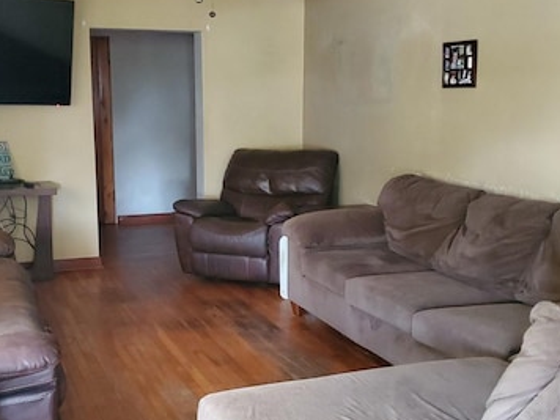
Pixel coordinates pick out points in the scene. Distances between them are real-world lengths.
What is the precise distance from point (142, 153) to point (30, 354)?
18.9 ft

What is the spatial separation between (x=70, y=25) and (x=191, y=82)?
2.77 meters

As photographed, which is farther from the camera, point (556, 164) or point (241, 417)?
point (556, 164)

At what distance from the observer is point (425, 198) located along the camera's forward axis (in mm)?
4354

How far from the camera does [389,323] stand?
3493 millimetres

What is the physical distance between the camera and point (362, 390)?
90.2 inches

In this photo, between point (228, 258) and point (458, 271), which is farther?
point (228, 258)

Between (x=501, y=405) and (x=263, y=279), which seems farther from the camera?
(x=263, y=279)

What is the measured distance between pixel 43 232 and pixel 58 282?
40 centimetres

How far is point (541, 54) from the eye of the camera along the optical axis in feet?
12.6

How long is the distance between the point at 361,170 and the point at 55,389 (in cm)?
349

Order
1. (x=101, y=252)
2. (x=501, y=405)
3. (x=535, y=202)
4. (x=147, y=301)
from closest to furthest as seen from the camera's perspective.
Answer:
(x=501, y=405) → (x=535, y=202) → (x=147, y=301) → (x=101, y=252)

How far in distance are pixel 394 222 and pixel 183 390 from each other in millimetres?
1756

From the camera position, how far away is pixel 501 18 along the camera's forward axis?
4.09 meters

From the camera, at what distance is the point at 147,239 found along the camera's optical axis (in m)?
7.07

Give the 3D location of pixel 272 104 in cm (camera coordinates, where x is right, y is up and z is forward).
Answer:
(-6, 91, 634)

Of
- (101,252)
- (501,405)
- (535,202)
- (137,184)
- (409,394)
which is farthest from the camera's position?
(137,184)

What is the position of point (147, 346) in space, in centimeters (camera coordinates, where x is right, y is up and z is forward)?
(-74, -76, 402)

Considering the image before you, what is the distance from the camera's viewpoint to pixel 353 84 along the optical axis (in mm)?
5591

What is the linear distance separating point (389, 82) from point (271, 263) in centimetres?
150

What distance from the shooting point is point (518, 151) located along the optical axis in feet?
13.2

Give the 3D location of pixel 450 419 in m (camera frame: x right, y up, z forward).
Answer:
(0.50, -0.61, 2.14)

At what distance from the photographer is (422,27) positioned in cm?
473
